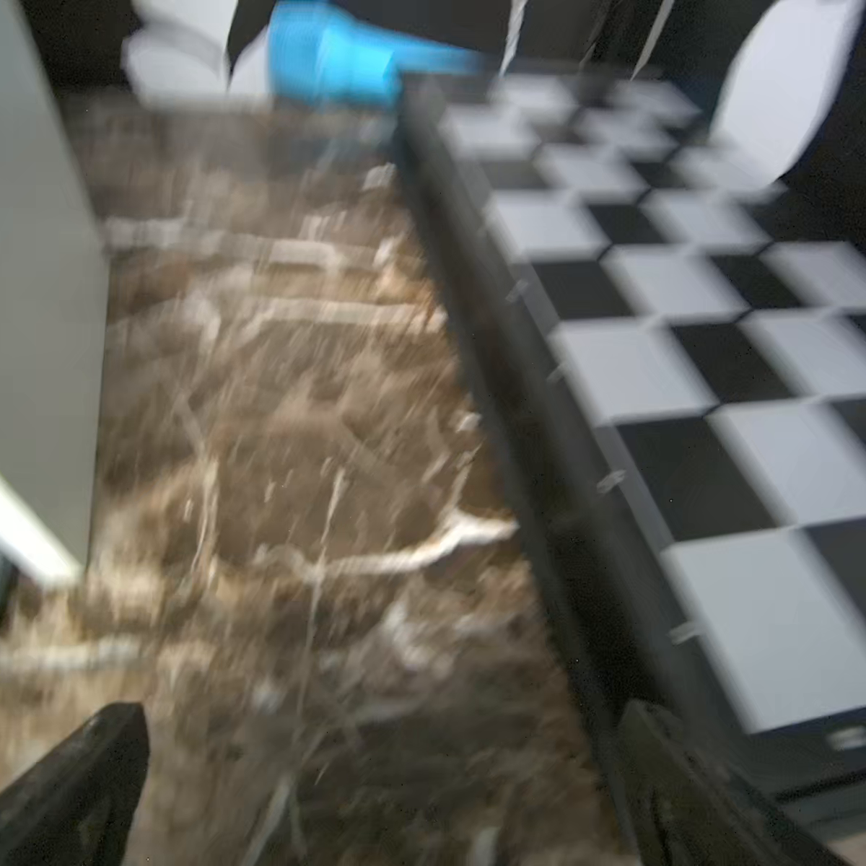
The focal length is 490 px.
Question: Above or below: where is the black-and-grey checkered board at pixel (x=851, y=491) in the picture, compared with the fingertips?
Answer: Above.

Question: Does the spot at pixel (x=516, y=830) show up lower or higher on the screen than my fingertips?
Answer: Lower.

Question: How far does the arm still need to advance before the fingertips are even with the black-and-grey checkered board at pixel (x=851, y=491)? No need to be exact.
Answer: About 6 cm.

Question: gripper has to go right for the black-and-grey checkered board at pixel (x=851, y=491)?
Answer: Yes.

